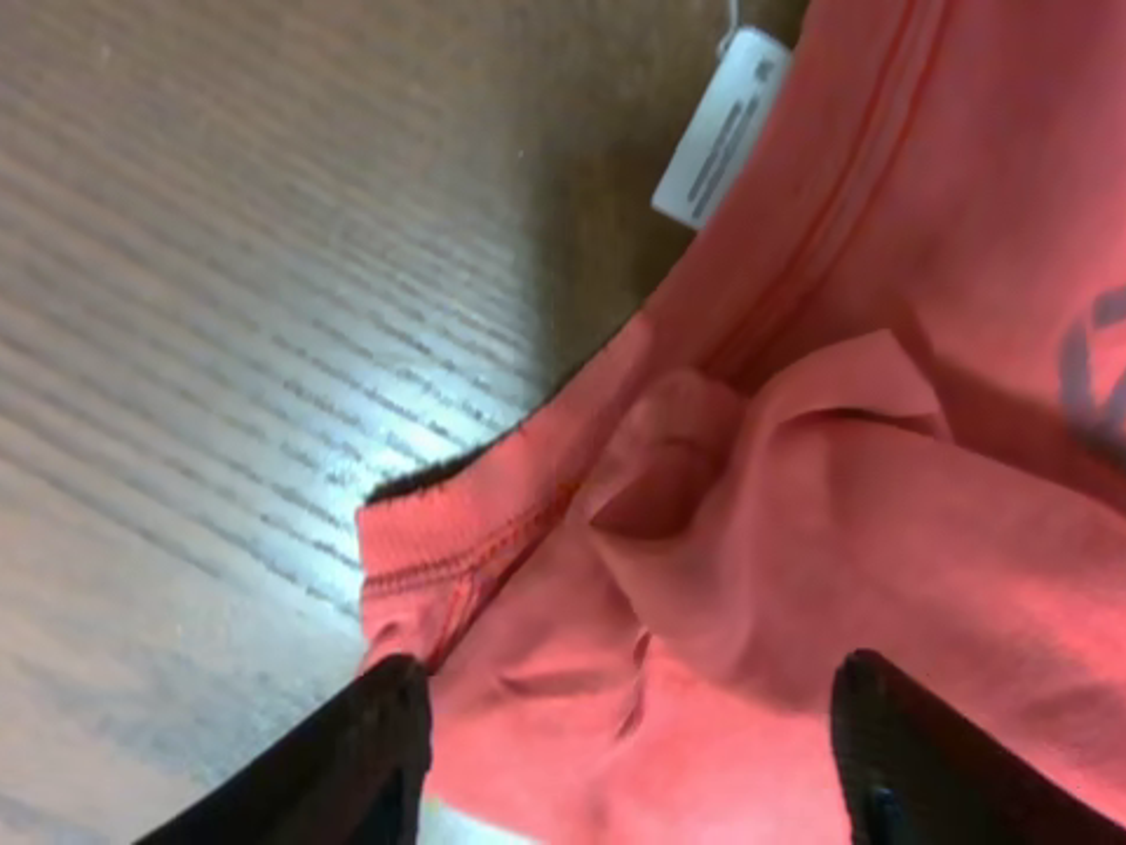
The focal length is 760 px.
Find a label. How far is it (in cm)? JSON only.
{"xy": [718, 130], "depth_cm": 12.9}
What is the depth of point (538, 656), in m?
0.144
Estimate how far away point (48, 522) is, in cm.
14.4
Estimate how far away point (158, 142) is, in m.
0.127
